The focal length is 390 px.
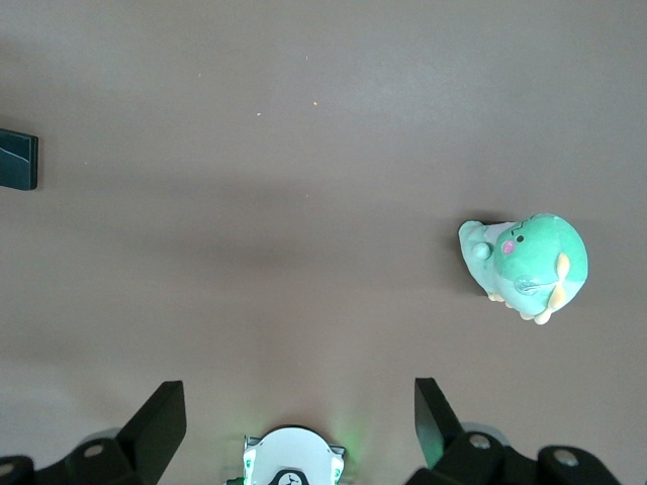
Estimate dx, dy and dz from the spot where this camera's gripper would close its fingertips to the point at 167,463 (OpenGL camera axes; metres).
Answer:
(-0.043, -0.015, 0.032)

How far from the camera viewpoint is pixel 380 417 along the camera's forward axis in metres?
0.714

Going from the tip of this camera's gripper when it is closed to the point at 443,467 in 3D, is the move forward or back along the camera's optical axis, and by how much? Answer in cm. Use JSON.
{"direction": "back", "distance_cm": 7.1}

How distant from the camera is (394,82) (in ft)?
1.815

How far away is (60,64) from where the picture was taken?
55.3 cm

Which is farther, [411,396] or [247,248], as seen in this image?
[411,396]

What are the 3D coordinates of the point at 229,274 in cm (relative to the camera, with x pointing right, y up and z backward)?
(-15.6, -4.9, -63.9)

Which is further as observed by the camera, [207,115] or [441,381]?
[441,381]

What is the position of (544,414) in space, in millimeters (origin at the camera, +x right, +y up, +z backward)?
(398, -311, -706)

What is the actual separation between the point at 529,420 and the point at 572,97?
55.7 centimetres

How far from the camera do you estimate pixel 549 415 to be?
0.706 metres

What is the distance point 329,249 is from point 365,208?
8.6cm

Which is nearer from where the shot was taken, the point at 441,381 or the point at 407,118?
the point at 407,118

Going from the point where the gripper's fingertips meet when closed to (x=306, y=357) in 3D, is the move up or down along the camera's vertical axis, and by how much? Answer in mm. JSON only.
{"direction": "down", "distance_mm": 137}

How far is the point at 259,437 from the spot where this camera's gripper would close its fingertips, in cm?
65.4

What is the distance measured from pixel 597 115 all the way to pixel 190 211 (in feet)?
2.039

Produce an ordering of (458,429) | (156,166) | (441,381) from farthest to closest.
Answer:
(441,381)
(156,166)
(458,429)

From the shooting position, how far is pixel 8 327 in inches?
26.58

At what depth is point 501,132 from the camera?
569mm

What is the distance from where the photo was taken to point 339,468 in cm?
71.9

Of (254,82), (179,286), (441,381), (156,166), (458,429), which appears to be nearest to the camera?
(458,429)

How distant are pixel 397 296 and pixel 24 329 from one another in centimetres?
64.7

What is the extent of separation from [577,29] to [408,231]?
0.357 meters

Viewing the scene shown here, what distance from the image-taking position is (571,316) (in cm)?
65.0

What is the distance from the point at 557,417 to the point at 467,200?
1.474ft

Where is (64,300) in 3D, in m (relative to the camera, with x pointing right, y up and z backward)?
(-0.444, -0.096, -0.658)

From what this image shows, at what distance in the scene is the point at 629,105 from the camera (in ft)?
1.819
